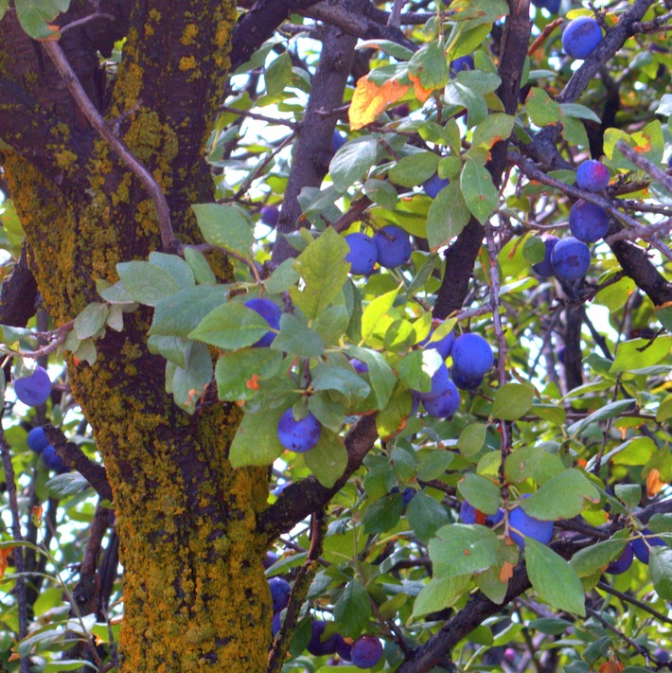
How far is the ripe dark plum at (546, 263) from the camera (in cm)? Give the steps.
Endpoints: (548, 235), (542, 279)
True size ≈ 3.8 cm
Size in pixels = sqrt((548 - 542)^2 + (279 - 235)^2) = 44 px
Focal length ≈ 2370 px
Distance from the camera = focal length * true size / size in pixels = 2370 * 3.8 / 44 = 204.7 cm
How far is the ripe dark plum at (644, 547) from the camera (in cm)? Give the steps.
Endpoints: (659, 537), (637, 559)
True size ≈ 2.6 cm
Size in pixels = sqrt((659 - 637)^2 + (559 - 537)^2) = 31 px
Distance from the camera = focal length * true size / size in pixels = 2370 * 2.6 / 31 = 198.8 cm
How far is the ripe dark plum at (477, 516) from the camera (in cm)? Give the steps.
Endpoints: (459, 510), (502, 519)
True size ≈ 3.4 cm
Size in pixels = sqrt((502 - 459)^2 + (519 - 510)^2) = 44 px
Distance from the camera = focal length * true size / size in pixels = 2370 * 3.4 / 44 = 183.1 cm
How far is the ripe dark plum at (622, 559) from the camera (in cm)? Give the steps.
Endpoints: (631, 544), (606, 572)
True size ≈ 3.2 cm
Size in pixels = sqrt((631 - 606)^2 + (572 - 544)^2) = 38 px
Distance from the camera = focal length * true size / size in pixels = 2370 * 3.2 / 38 = 199.6 cm
